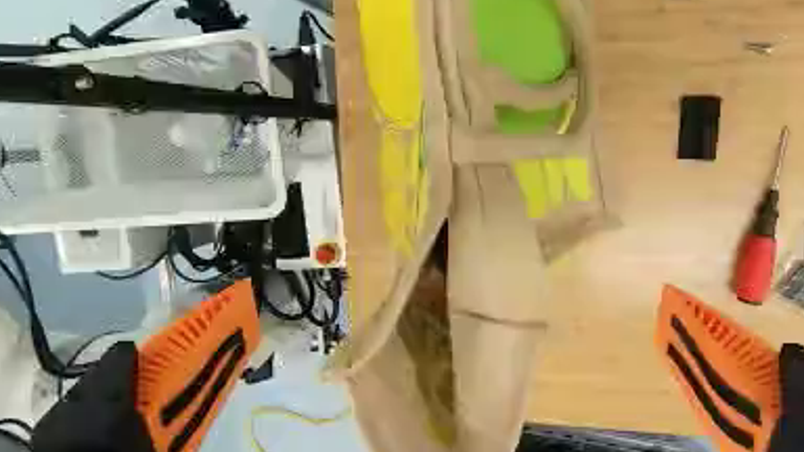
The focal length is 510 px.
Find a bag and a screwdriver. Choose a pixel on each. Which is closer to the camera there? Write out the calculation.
Bag: at (480, 214), depth ≈ 25.5 cm
Screwdriver: at (754, 270), depth ≈ 45.8 cm
Comparison: 25.5 < 45.8
Closer: bag
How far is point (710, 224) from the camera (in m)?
0.483
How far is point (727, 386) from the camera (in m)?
0.135
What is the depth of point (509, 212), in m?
0.257
